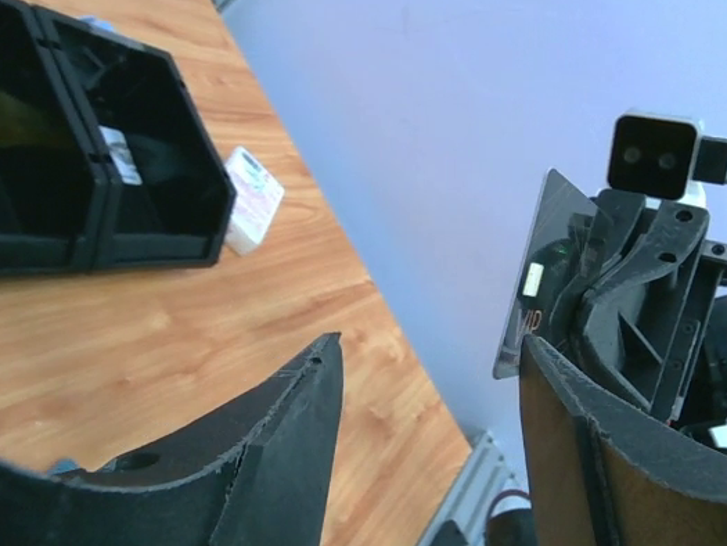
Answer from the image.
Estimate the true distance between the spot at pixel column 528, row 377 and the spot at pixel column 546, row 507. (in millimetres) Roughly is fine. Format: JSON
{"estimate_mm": 30}
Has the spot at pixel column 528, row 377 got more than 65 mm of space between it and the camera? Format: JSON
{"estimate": true}
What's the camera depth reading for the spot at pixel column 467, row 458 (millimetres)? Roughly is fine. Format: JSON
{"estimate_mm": 749}
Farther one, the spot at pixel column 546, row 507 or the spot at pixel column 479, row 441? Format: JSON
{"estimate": "spot at pixel column 479, row 441"}
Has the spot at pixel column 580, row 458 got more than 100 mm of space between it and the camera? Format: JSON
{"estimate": false}
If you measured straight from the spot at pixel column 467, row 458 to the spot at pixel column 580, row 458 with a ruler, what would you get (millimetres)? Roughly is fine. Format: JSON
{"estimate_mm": 703}
